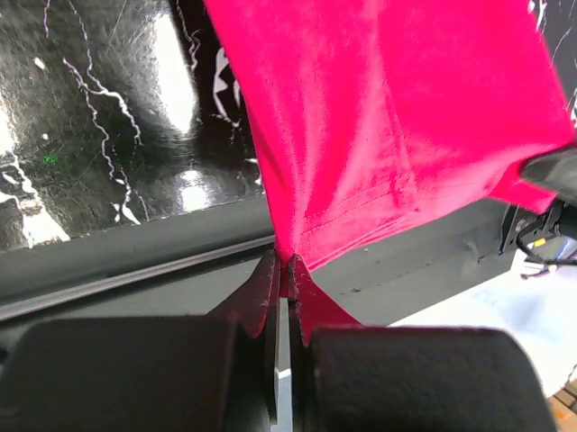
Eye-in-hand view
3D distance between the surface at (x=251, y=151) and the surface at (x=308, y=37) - 6.8 cm.
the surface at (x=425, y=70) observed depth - 18.3 cm.
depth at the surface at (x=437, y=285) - 34.6 cm.
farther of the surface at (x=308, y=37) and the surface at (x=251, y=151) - The surface at (x=251, y=151).
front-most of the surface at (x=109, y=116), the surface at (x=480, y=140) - The surface at (x=109, y=116).
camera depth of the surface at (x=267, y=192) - 13.8 cm.
